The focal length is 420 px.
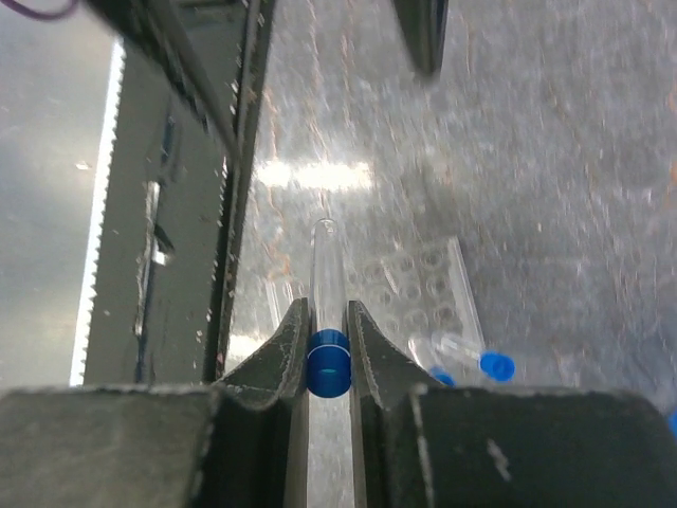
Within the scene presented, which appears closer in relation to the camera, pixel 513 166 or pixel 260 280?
pixel 513 166

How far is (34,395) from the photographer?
0.112 feet

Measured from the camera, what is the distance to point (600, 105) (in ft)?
0.909

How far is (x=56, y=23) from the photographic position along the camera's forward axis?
0.395m

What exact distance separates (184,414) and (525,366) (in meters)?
0.286

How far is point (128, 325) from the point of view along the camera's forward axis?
1.138 feet

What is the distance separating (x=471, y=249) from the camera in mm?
290

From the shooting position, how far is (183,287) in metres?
0.339

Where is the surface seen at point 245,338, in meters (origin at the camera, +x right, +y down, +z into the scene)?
(-0.071, 0.065, 0.325)

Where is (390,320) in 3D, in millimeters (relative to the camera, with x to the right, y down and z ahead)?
(39, 47, 296)

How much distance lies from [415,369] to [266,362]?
1.27 inches

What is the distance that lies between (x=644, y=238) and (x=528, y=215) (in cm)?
7.2

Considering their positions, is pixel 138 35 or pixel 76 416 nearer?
pixel 76 416

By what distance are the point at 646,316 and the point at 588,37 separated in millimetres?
192

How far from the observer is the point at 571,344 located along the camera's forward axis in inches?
10.61

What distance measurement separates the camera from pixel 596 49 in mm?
281

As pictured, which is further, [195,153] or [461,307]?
[195,153]

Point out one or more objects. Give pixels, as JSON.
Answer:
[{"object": "blue-capped clear tube", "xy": [328, 270]}, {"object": "clear tube rack", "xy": [425, 284]}]
